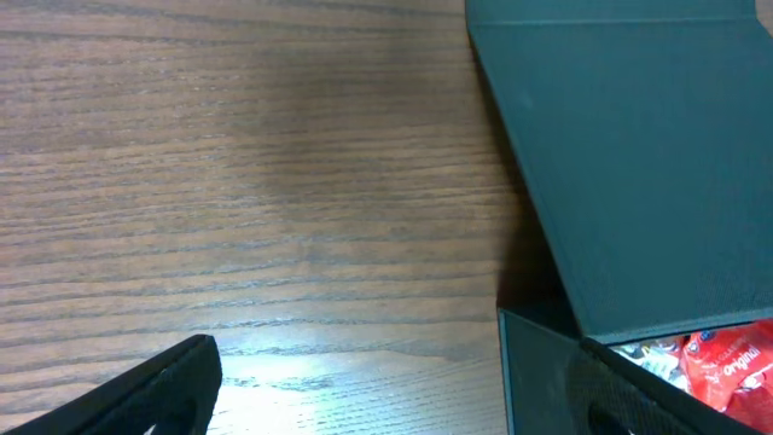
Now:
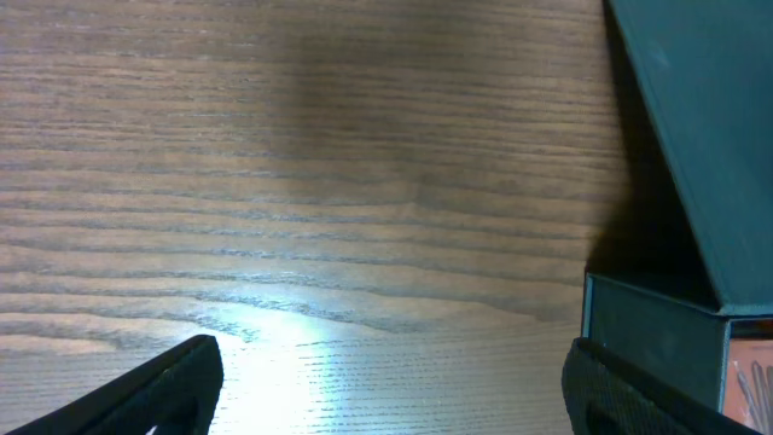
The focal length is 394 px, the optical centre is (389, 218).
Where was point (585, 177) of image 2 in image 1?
[475, 214]
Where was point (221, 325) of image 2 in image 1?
hidden
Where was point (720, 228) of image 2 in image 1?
[579, 259]
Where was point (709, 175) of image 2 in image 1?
[568, 207]
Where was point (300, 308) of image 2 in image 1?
hidden
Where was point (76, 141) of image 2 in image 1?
out of view
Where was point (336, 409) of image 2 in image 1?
out of view
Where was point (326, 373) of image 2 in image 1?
out of view
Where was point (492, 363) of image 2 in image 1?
[407, 410]
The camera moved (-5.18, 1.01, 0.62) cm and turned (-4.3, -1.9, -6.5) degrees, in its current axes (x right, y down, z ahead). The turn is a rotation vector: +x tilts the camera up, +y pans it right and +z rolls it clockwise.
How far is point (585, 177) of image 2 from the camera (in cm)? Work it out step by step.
Match in image 1: (475, 214)
Lens distortion: small
Without the rotation = (475, 214) rotated by (4.3, 1.9, 6.5) degrees = (491, 195)
Disparity in x = 491 − 585 = -94 px
Pixels from centre = 491 − 389 = 102 px
Depth = (focal length × move right − pixels from centre × move ahead) / disparity = (394 × (-5.18) − 102 × 0.62) / (-94) = (-2040.92 − 63.24) / (-94) = -2104.16 / (-94) = 22.4 cm
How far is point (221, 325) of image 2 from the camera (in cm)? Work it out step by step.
Match in image 1: hidden, so can't triangulate
Depth by eye ≈ 19.9 cm
